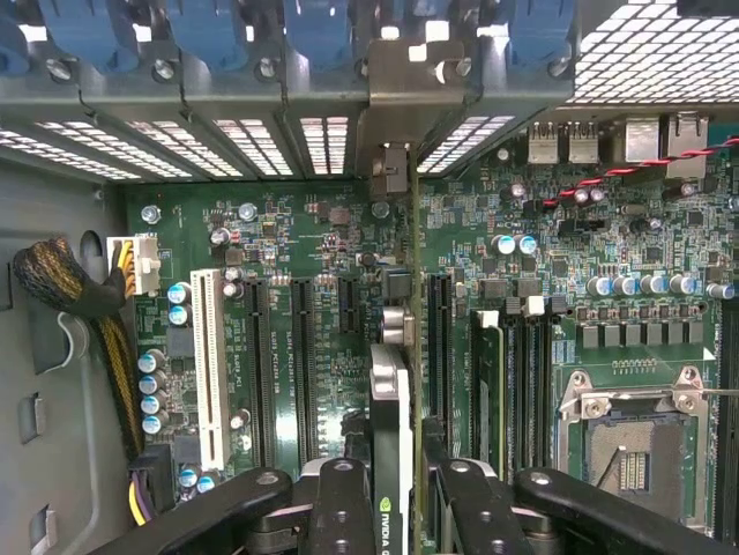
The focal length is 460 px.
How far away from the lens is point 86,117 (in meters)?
0.100

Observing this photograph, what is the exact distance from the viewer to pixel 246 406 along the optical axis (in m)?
0.207

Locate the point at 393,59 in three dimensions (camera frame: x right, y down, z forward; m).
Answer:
(0.005, -0.046, 0.093)

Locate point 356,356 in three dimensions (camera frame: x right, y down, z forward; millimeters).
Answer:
(-6, 34, 209)

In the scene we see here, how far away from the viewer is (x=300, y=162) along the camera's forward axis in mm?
162

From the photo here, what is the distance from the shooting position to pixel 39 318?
0.485 ft

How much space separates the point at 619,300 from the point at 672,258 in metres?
0.033

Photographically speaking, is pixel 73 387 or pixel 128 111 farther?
pixel 73 387

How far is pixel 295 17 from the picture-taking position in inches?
3.16

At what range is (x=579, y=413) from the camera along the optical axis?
0.216 metres

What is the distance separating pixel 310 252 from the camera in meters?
0.204

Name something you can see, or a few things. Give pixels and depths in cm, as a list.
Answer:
- green motherboard (312, 242): 20.4 cm
- gpu (389, 387): 14.0 cm

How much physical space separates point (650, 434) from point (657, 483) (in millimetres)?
26

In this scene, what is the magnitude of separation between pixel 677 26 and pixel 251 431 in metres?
0.208

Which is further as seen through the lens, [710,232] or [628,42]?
[710,232]

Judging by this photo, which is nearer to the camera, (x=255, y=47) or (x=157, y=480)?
(x=255, y=47)

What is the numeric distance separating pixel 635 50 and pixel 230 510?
15.3 centimetres

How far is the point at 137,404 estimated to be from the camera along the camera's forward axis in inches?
7.82
